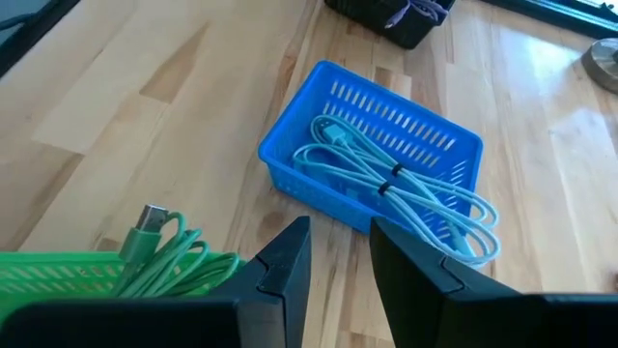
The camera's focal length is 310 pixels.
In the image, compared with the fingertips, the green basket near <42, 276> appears lower.
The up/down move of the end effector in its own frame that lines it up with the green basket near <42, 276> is 6 centimeters down.
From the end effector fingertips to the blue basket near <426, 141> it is 20 centimeters.
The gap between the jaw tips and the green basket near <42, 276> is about 18 centimeters.
